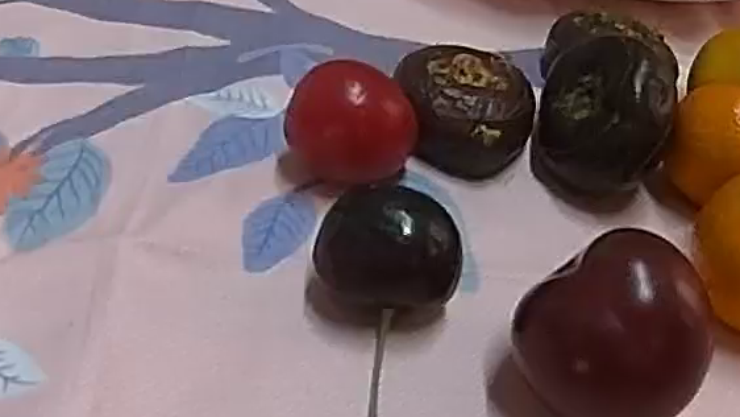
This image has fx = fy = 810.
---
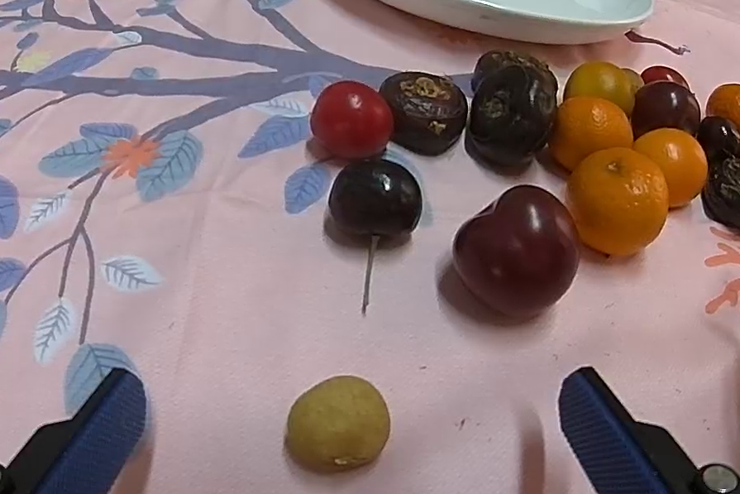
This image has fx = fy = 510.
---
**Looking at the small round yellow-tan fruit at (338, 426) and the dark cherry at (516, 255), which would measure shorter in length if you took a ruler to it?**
the small round yellow-tan fruit

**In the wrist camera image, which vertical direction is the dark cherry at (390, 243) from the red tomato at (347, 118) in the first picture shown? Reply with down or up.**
down

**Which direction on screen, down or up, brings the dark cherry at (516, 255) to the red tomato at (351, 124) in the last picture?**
up

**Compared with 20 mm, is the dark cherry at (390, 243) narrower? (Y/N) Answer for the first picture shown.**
N

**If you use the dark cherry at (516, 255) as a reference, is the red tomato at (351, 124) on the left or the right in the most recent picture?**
left

